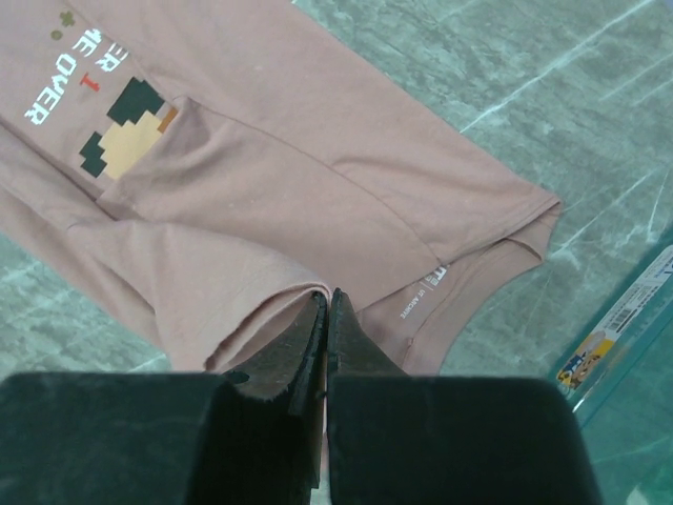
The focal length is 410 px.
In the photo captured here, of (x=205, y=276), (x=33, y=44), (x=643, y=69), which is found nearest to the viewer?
(x=205, y=276)

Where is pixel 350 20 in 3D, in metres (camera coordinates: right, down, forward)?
(0.004, -0.170, 0.304)

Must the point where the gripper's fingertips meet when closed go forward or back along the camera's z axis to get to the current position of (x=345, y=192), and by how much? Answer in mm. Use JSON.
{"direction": "forward", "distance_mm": 153}

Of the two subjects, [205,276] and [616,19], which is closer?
[205,276]

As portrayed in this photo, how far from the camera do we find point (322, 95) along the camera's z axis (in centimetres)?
30.4

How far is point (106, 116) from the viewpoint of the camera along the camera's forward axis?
297 mm

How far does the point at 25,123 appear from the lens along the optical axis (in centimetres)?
29.5

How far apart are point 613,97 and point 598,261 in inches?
4.98

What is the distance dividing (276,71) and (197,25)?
65mm

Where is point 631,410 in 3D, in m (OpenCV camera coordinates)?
(0.226, 0.126, 0.322)

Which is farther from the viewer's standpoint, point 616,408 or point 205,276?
point 616,408

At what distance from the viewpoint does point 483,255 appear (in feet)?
1.011

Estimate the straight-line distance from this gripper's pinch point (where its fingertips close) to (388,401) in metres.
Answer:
0.117

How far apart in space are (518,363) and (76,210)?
1.116 ft

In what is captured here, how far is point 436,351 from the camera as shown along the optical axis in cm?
30.7

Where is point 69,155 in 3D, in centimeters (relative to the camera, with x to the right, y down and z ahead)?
(-19.9, -6.9, 29.7)

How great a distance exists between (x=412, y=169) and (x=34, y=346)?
12.09 inches

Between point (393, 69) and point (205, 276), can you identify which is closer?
point (205, 276)

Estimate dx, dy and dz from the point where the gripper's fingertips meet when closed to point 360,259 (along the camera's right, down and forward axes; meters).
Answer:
(0.017, -0.012, 0.154)

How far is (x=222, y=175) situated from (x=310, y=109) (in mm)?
80

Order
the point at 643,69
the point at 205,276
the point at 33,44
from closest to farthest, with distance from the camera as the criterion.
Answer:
the point at 205,276, the point at 33,44, the point at 643,69

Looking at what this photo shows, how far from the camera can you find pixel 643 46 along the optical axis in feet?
1.031

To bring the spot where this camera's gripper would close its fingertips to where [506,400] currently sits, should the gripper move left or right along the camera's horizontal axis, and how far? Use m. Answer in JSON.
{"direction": "right", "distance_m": 0.018}

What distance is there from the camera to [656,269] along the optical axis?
10.99 inches

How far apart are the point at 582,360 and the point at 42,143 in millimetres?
409

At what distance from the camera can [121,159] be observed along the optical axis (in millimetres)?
298

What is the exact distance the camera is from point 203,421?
3.2 centimetres
